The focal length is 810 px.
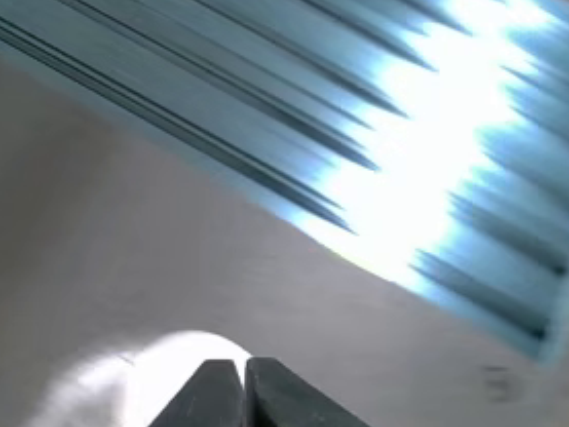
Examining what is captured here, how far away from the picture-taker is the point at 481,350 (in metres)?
0.38

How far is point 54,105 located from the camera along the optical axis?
37.7cm

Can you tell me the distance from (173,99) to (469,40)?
195 millimetres

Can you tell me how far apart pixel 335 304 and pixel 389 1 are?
0.21m

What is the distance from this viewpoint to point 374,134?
43.9 centimetres

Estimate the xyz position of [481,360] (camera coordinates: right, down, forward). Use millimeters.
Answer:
(86, 66, 377)

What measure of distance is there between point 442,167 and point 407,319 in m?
0.10

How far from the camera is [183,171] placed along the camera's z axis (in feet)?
1.25

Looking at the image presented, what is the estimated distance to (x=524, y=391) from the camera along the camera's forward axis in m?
0.38

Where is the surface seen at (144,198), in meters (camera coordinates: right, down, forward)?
(-0.064, -0.007, 0.366)

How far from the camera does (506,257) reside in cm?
42.0

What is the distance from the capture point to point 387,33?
48.3 cm

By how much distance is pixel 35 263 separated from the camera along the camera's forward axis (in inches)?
12.98

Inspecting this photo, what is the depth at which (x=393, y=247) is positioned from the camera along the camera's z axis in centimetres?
40.1

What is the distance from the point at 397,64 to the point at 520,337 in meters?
0.17

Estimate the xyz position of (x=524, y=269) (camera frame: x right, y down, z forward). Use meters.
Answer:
(0.115, 0.028, 0.418)
